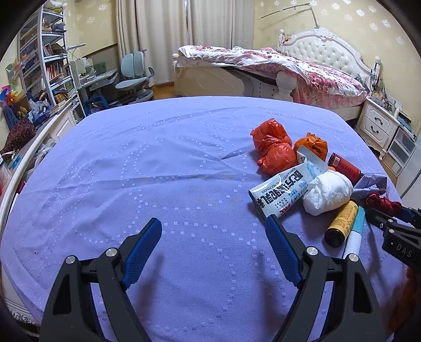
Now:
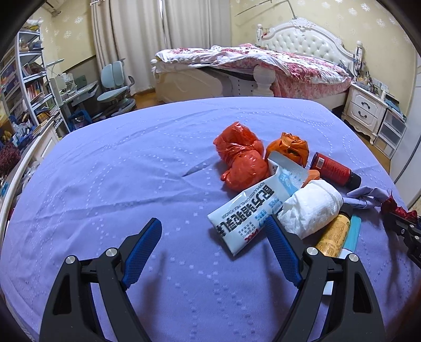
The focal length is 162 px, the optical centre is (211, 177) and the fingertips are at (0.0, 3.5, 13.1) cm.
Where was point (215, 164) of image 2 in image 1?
[249, 152]
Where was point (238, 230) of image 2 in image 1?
[274, 204]
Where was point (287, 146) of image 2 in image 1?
[313, 143]
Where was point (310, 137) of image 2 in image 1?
[328, 140]
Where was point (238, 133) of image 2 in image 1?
[274, 128]
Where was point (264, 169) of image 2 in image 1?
[294, 159]
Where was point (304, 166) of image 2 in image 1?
[324, 161]
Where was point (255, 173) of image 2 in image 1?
[288, 160]
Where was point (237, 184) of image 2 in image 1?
[272, 168]
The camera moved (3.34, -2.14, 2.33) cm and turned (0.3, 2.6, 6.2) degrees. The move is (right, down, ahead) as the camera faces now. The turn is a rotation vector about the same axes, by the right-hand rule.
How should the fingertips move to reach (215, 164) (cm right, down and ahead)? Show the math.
In image 1: (249, 152)
Lens distortion: too large to triangulate
Depth by eye ≈ 18.9 cm
Right of the camera = (x − centre x) × depth / focal length = (215 − 211) × 18.9 / 162 = 0.5 cm
Down from the camera = (y − centre y) × depth / focal length = (164 − 177) × 18.9 / 162 = -1.5 cm
Offset = (right, down, depth) − fingertips = (0.5, -1.5, 18.9) − (0.0, 3.5, 13.1) = (0.5, -5.0, 5.8) cm
Would the fingertips close on that exact spot? no
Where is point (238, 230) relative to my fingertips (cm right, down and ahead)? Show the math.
In image 1: (274, 204)
Lens distortion: small
Without the rotation = (274, 204) rotated by (-0.3, -2.6, -6.2) degrees = (268, 198)
Shift in y = 198 − 230 = -32 px
Pixels from centre = 198 − 177 = 21 px
Depth = (focal length × move down − pixels from centre × move ahead) / shift = (162 × (-2.14) − 21 × 2.33) / (-32) = (-346.68 − 48.93) / (-32) = -395.61 / (-32) = 12.4 cm
Right of the camera ≈ 2.2 cm
Down from the camera ≈ 4.3 cm
Offset = (right, down, depth) − fingertips = (2.2, 4.3, 12.4) − (0.0, 3.5, 13.1) = (2.2, 0.8, -0.7) cm
Would the fingertips close on that exact spot? maybe
